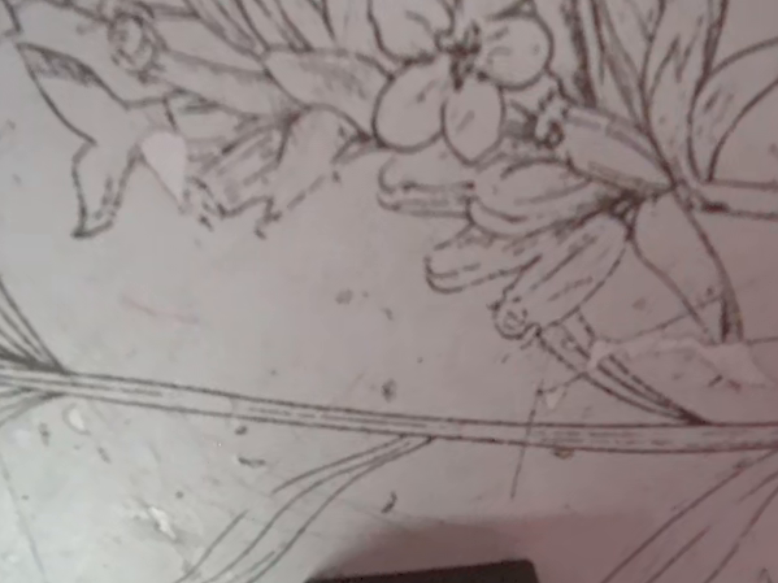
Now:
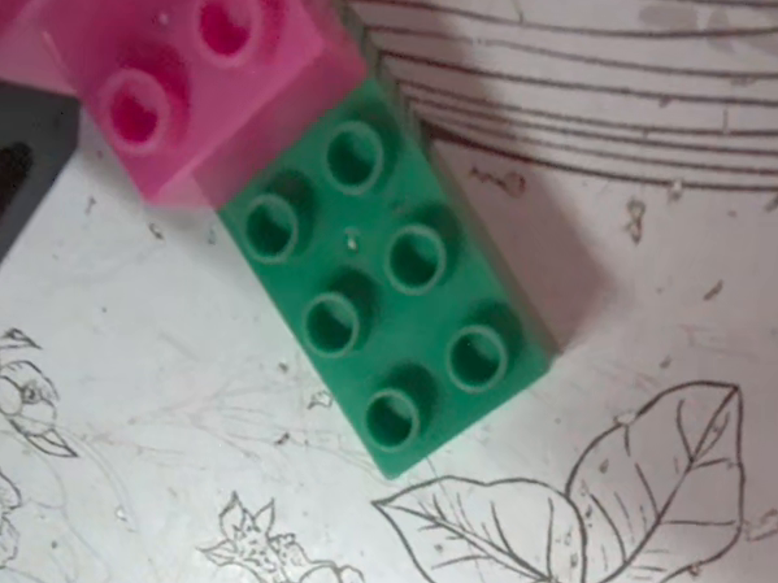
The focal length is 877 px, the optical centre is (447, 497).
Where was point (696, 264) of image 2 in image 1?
out of view
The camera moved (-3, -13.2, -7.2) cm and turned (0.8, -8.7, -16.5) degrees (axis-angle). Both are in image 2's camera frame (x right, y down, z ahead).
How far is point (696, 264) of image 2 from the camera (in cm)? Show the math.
In image 1: out of view, so can't triangulate
Depth ~ 14.1 cm
